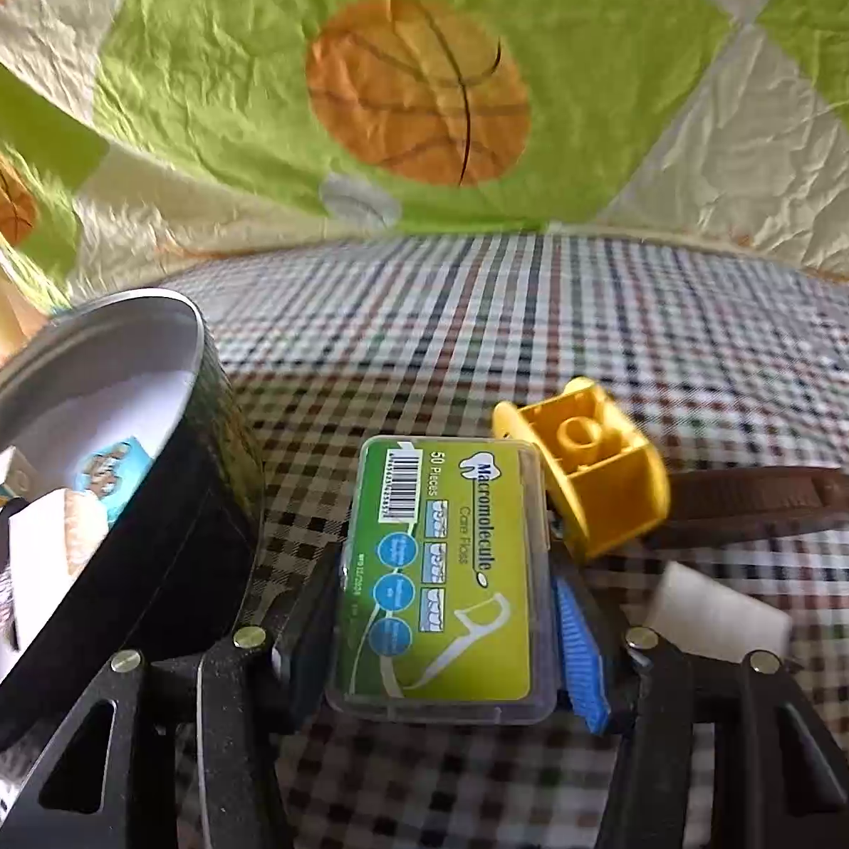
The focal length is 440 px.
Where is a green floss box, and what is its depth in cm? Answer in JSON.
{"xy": [446, 622], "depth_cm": 9.2}
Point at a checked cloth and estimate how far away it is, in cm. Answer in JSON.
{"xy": [740, 362], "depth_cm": 19.6}
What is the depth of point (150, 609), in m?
0.096
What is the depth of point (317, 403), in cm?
20.1
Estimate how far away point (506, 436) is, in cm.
13.3
